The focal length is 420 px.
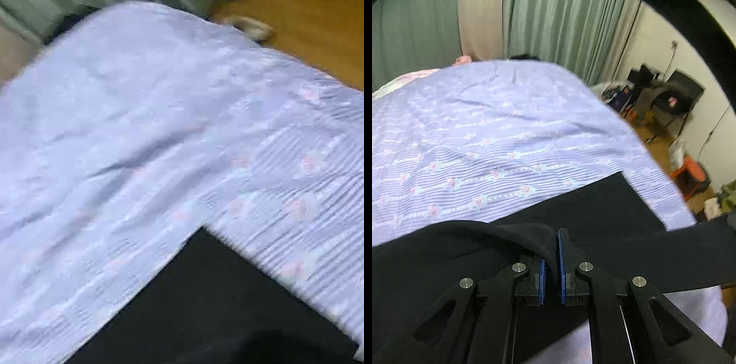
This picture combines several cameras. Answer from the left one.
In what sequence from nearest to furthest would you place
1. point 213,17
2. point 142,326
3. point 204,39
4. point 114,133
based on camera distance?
1. point 142,326
2. point 114,133
3. point 204,39
4. point 213,17

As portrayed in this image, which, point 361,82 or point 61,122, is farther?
point 361,82

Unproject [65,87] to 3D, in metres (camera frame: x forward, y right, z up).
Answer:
(0.828, -0.230, 0.203)

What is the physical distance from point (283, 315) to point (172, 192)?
7.57 inches

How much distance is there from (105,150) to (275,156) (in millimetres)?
243

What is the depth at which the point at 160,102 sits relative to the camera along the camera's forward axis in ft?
1.890

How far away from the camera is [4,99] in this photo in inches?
40.85

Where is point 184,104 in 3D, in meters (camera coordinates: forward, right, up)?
(0.542, 0.004, 0.101)

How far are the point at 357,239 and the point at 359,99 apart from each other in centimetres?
18.4

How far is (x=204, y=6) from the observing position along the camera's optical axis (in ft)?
6.442

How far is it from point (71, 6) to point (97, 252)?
64.08 inches

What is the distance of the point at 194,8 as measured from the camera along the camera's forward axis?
194.7 cm

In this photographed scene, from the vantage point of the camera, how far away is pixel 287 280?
30.9cm

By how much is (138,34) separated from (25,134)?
0.301 meters

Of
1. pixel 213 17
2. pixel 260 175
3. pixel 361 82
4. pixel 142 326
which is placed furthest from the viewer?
pixel 213 17

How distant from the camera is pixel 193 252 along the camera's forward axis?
14.48 inches

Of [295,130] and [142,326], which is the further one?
[295,130]

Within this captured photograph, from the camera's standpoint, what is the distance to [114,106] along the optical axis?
0.645 meters

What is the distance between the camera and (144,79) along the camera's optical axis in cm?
65.3

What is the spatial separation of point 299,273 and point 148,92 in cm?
39.2

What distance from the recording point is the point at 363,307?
26.6 cm

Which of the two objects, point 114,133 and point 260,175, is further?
point 114,133

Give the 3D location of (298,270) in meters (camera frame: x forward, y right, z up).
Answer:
(0.311, 0.091, -0.065)
